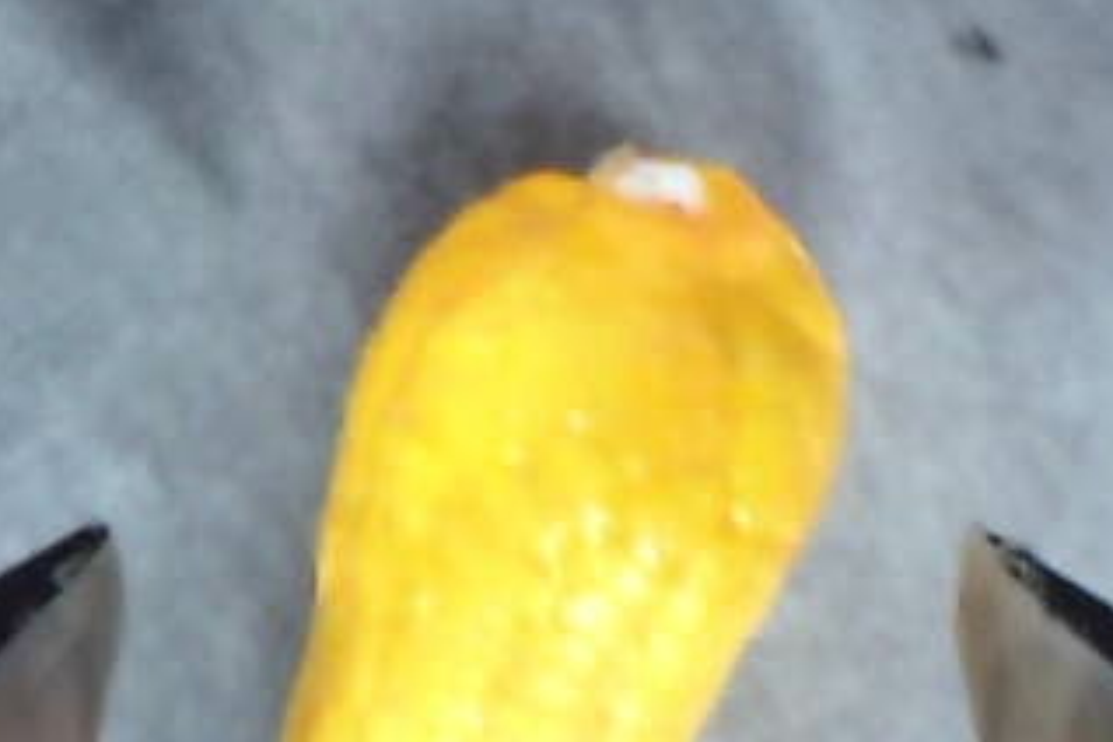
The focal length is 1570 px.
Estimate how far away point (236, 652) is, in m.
0.187
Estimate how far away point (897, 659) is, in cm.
17.7
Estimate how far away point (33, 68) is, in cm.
16.2
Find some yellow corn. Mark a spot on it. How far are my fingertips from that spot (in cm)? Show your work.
Where the fingertips would meet: pixel (565, 569), depth ≈ 13.4 cm
Yellow corn: pixel (589, 446), depth ≈ 12.6 cm
Ahead = object depth − fingertip depth = 12.6 − 13.4 = -0.8 cm
Right of the fingertips ≈ 0.2 cm
Down from the fingertips ≈ -1.1 cm
Distance = √(ahead² + right² + down²) = √((-0.8)² + 0.2² + (-1.1)²) = 1.4 cm
